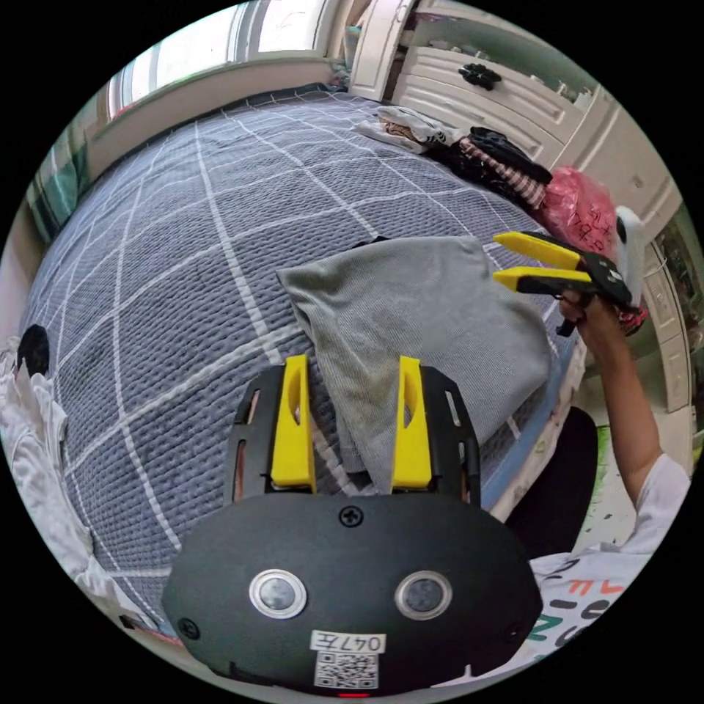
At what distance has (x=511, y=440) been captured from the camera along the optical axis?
189mm

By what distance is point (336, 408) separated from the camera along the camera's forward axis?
0.544ft

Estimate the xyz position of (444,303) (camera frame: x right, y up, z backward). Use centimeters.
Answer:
(10.0, 6.0, -21.2)

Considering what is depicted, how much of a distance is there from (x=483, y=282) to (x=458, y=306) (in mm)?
73

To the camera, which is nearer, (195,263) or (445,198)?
(195,263)

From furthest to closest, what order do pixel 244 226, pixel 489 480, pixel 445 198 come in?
pixel 445 198, pixel 244 226, pixel 489 480

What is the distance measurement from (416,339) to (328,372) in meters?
0.09

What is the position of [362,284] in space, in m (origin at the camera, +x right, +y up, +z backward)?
(0.008, 0.075, -0.205)

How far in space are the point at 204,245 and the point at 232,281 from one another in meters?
0.09

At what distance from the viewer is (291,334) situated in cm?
19.2

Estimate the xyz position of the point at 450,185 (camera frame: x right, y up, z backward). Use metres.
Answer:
(0.225, 0.404, -0.350)

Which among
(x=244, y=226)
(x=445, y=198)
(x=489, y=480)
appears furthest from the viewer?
(x=445, y=198)

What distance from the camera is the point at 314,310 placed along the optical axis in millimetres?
185

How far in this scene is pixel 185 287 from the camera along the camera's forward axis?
0.608ft

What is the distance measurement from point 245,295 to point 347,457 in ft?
0.62

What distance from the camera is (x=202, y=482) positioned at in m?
0.13

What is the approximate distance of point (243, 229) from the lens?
225mm

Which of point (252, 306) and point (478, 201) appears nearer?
point (252, 306)

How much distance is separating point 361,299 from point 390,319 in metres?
0.04

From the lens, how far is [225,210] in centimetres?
23.8

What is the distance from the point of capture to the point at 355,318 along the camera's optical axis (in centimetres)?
19.3

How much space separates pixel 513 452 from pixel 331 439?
213mm

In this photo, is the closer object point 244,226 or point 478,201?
point 244,226
